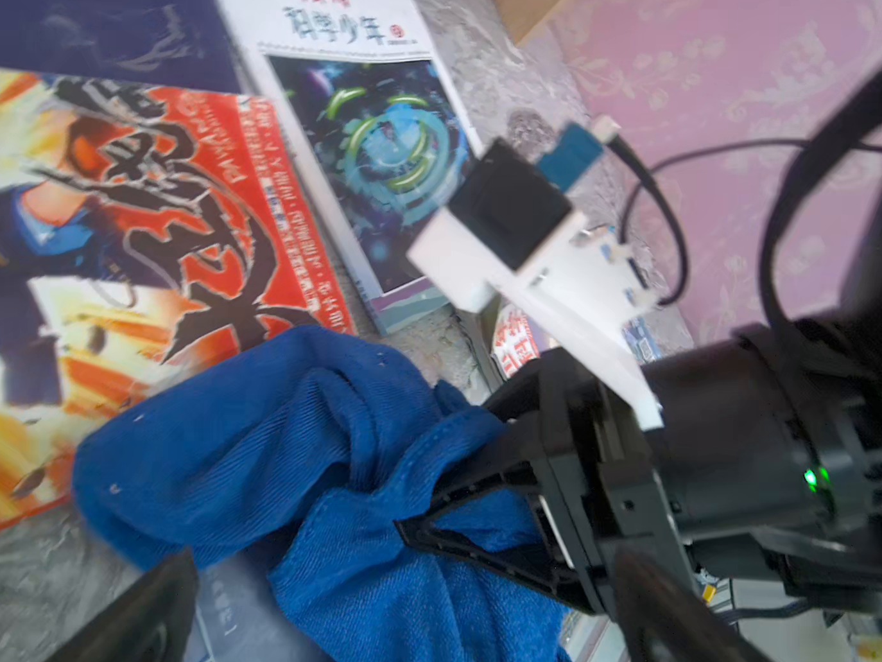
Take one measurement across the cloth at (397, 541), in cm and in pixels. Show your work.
Actual size ≈ 17.8 cm
Opposite edges: (166, 391), (560, 648)
Size in pixels = √((560 - 166)² + (648 - 391)²) = 470 px
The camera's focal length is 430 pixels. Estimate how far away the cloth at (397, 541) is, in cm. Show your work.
Distance from the camera = focal length · actual size / size in pixels = 430 · 17.8 / 470 = 16.3 cm
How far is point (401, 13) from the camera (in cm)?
36.1
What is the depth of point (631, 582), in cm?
8.8
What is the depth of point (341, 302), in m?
0.23
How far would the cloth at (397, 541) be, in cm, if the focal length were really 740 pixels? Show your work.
Distance from the camera = focal length · actual size / size in pixels = 740 · 17.8 / 470 = 28.0 cm
